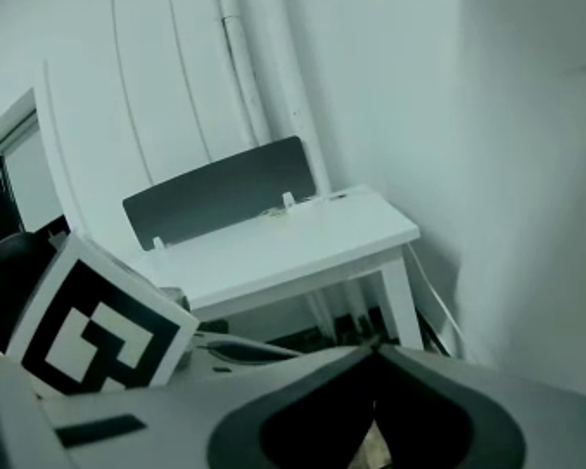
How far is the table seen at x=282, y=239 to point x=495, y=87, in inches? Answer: ~22.5 inches
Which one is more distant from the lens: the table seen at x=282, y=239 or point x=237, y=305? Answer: Probably the table seen at x=282, y=239.
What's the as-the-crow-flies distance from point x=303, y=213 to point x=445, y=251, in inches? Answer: About 18.5 inches, straight-line.
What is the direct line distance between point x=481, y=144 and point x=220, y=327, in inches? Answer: 43.4 inches
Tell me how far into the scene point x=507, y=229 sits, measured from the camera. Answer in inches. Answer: Close to 13.0 inches.
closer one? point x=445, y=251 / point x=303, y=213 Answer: Should be point x=445, y=251.
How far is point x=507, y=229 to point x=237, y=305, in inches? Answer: They're about 20.9 inches apart.
